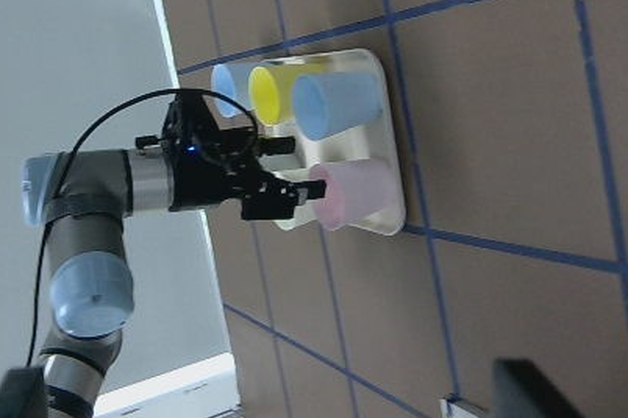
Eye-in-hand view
If you measured the light blue cup at (335, 102) with a tape, what would you get along its longest side? A rough figure will do. Use a full sentence.
In the real world, the longest dimension of the light blue cup at (335, 102) is about 0.10 metres.
Now find how far the IKEA cup at (361, 187) is from the light blue cup at (335, 102). A rough figure will do. Use a full sentence.
In the real scene, the light blue cup at (335, 102) and the IKEA cup at (361, 187) are separated by 0.11 metres, point to point.
Jaw opening for the light blue cup at (335, 102)? A rough figure will do. Use a full sentence.
From the image, the width of the light blue cup at (335, 102) is estimated at 0.07 metres.
